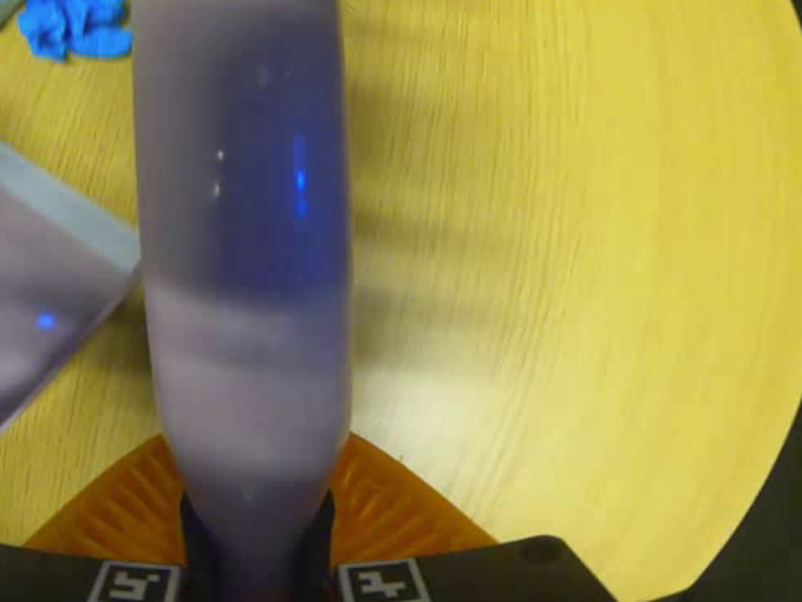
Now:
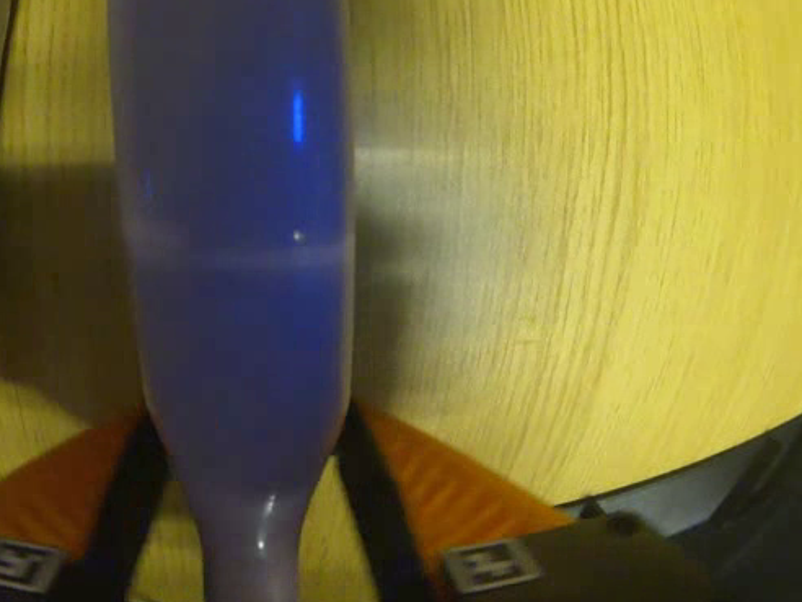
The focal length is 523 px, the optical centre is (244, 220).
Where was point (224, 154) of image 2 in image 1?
moved
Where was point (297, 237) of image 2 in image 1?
moved
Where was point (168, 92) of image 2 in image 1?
moved
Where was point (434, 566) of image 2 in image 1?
on the gripper
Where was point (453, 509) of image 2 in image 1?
on the gripper
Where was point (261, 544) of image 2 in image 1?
moved
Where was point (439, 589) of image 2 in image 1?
on the gripper
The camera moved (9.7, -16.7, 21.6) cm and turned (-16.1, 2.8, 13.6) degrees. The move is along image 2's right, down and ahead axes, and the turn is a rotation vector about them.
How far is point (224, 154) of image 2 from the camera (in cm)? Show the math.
Match in image 1: it moved, so can't triangulate
Depth ≈ 8.3 cm
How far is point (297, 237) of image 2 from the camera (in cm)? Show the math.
Match in image 1: it moved, so can't triangulate
Depth ≈ 8.8 cm
